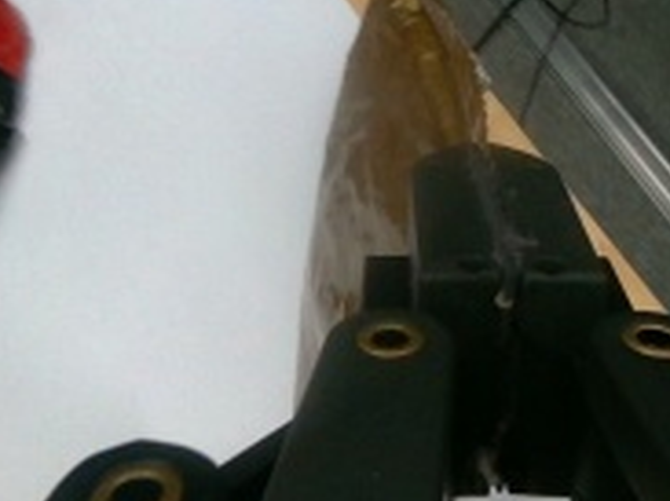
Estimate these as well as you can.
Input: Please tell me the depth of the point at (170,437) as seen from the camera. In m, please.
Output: approximately 0.382 m
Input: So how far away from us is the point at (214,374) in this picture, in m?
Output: approximately 0.399 m
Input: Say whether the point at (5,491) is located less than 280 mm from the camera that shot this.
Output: no
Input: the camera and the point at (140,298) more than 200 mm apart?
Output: yes
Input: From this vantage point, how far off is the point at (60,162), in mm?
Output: approximately 437 mm
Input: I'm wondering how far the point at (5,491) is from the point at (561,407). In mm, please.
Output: approximately 335 mm
